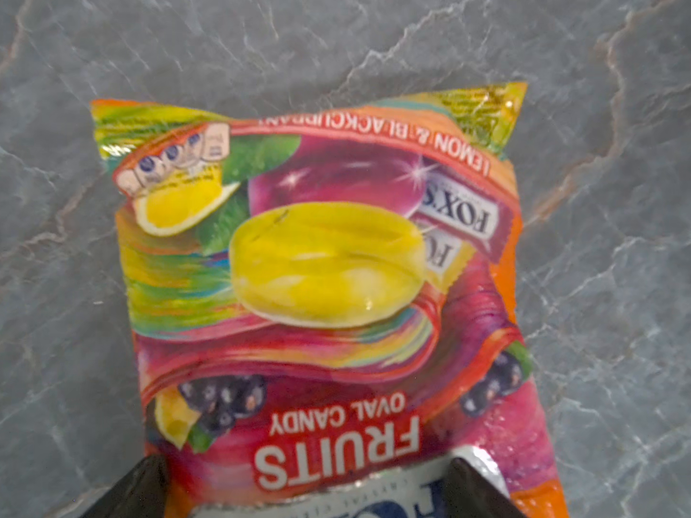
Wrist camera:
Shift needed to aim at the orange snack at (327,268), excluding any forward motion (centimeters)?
0.4 cm right / 5.5 cm up
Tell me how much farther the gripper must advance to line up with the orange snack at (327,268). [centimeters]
1.4 cm
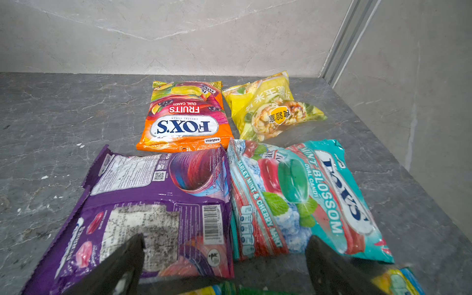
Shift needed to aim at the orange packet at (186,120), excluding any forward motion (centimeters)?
6.2 cm left / 1.4 cm up
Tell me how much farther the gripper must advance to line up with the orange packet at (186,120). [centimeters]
17.1 cm
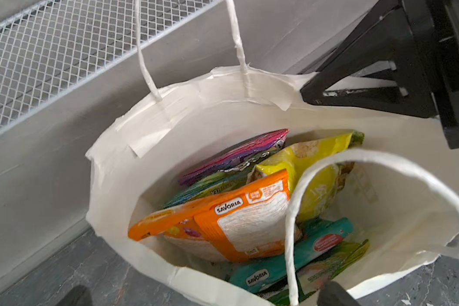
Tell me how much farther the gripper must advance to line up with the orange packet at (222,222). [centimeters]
11.0 cm
